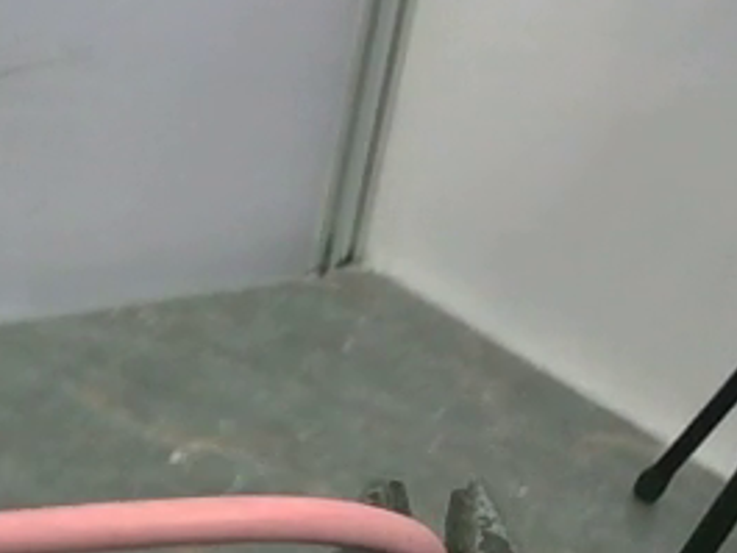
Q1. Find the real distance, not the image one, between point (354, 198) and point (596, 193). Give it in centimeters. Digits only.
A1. 25

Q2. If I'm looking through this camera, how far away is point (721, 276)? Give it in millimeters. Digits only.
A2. 808

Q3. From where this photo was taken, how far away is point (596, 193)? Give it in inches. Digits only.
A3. 35

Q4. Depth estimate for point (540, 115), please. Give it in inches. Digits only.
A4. 36

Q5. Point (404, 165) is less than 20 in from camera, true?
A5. Nope.

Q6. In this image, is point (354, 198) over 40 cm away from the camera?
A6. Yep.

